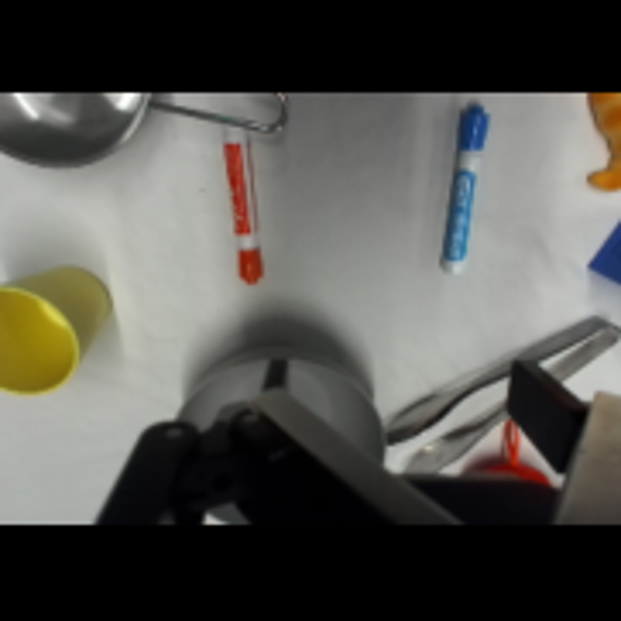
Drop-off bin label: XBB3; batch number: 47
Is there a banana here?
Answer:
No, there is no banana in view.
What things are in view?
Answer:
A red marker, a blue marker, a yellow cup, metal tongs, a metal item with a wire handle, a rounded grey object, and partly visible orange, blue and red items.
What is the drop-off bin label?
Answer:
XBB3
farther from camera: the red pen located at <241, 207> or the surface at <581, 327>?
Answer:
The surface at <581, 327>.
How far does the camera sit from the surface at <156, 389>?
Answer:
38.6cm.
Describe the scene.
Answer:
Several objects are spread over a white surface seen from above, including two markers, a yellow cup, metal tongs and a shiny metal item with a wire handle. Dark gripper parts cover some of the lower area, in front of a rounded grey object. Parts of orange, blue and red items also show toward the right.
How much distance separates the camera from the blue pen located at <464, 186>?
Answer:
31.6cm.
